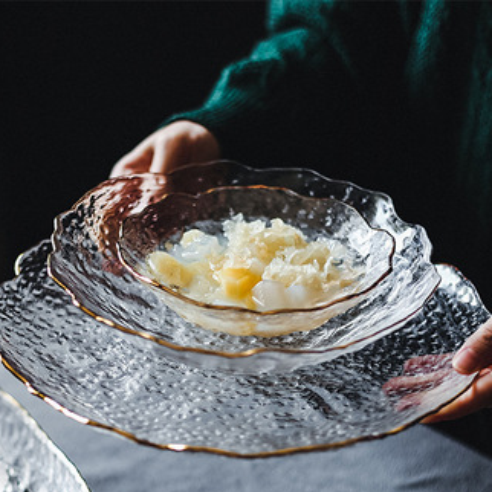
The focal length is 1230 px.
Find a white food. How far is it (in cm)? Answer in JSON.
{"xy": [257, 266], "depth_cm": 67.3}
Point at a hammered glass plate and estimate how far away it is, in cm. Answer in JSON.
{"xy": [222, 394], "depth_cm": 66.2}
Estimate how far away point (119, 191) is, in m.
0.757
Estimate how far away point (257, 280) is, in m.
0.669
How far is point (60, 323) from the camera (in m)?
0.702
